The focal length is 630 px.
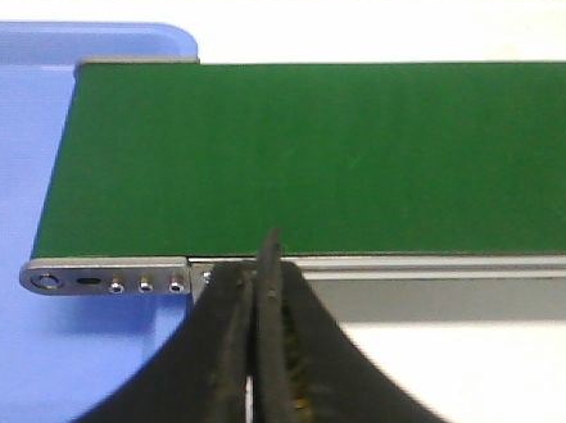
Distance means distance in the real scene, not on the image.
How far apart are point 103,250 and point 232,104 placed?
0.125 metres

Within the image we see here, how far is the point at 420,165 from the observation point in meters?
0.358

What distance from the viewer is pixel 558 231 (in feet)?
1.102

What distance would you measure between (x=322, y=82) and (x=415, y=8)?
0.700 ft

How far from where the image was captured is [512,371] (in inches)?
14.15

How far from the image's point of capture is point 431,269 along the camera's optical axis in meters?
0.333

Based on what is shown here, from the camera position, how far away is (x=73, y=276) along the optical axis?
1.006 ft

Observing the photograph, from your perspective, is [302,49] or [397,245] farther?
[302,49]

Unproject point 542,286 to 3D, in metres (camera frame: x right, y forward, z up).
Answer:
(0.154, 0.389, -0.044)

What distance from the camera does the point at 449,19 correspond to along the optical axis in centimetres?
55.0

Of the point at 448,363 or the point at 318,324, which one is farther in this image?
the point at 448,363

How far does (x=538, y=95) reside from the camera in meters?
0.399

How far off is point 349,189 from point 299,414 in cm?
27.7

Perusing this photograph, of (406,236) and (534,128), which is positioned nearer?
(406,236)

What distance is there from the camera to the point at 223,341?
0.287 ft

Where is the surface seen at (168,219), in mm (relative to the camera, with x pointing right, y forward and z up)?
(-59, 324, -4)

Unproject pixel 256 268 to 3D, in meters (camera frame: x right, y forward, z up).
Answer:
(-0.005, 0.120, -0.011)

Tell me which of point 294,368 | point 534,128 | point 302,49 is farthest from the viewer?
point 302,49

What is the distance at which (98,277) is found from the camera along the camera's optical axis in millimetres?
308

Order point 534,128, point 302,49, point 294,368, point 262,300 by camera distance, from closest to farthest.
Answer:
point 294,368
point 262,300
point 534,128
point 302,49

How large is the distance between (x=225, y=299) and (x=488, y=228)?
258 mm

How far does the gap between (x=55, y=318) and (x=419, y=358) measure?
204 millimetres

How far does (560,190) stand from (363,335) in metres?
0.134
